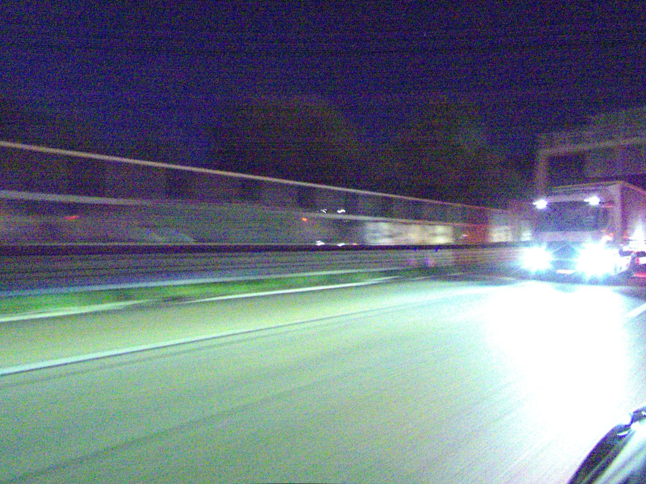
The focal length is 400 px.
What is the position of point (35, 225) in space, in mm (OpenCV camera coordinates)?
(-6756, -379, 8965)

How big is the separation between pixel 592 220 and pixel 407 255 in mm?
6846

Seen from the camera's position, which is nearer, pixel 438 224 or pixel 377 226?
pixel 377 226

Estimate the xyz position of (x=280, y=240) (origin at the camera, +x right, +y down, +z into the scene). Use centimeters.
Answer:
(-152, -3, 1406)

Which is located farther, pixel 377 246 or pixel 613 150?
pixel 613 150

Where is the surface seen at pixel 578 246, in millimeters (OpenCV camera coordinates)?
(9586, 171, 15822)

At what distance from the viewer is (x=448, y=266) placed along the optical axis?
18.3 metres

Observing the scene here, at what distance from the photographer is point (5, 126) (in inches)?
438

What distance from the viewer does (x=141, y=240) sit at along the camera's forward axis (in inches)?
421

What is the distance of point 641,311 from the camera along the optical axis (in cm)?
899

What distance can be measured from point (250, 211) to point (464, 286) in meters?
7.44

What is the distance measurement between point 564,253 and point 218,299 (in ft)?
44.8

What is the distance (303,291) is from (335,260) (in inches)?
88.7

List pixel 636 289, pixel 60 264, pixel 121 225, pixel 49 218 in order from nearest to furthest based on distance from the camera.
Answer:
pixel 60 264, pixel 49 218, pixel 121 225, pixel 636 289

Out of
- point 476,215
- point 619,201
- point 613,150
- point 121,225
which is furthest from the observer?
point 613,150

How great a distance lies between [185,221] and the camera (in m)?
11.6

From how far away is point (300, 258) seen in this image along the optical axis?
1245 cm

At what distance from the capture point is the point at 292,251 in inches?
568

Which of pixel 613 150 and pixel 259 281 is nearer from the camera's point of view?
pixel 259 281

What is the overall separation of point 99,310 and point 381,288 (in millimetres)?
7874

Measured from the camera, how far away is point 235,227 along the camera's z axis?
12.7 metres

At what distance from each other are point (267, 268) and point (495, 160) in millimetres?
25643

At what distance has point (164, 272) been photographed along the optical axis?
30.8 feet
